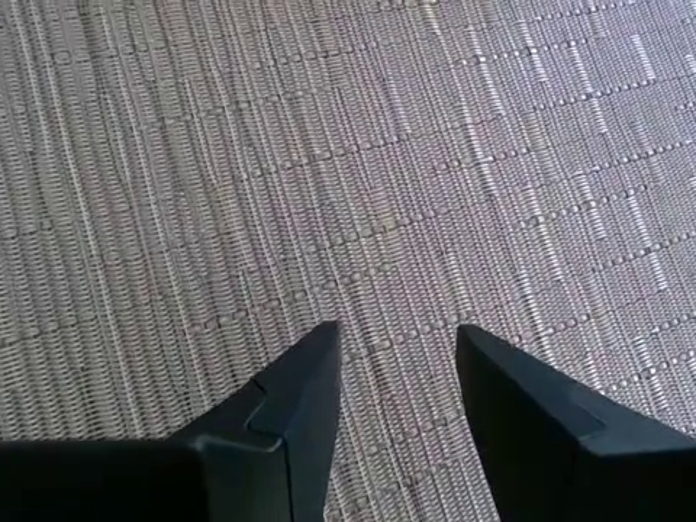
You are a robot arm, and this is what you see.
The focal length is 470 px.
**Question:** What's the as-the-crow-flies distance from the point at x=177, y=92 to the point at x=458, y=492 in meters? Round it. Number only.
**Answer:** 0.13

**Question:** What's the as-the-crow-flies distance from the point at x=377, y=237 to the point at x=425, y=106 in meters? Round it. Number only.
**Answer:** 0.04

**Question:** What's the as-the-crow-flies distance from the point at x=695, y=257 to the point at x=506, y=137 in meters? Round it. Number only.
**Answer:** 0.08

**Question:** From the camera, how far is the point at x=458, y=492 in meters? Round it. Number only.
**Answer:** 0.12

